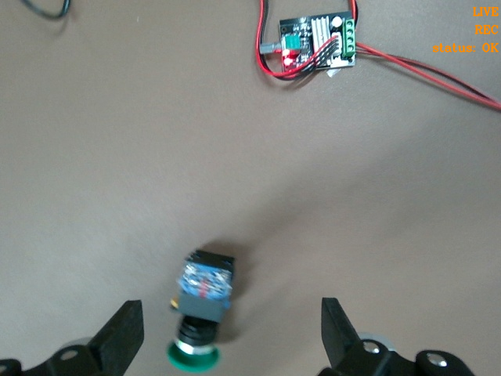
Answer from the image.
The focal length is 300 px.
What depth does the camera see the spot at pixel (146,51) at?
0.220m.

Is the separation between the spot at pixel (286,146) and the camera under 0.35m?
Yes.

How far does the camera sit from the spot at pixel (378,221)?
0.221m.

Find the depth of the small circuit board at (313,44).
0.204m.

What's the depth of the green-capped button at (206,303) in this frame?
0.208m.

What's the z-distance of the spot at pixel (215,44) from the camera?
0.216m.

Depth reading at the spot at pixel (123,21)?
0.219m.

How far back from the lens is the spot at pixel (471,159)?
0.211m.

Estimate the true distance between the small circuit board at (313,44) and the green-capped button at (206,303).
0.190m.

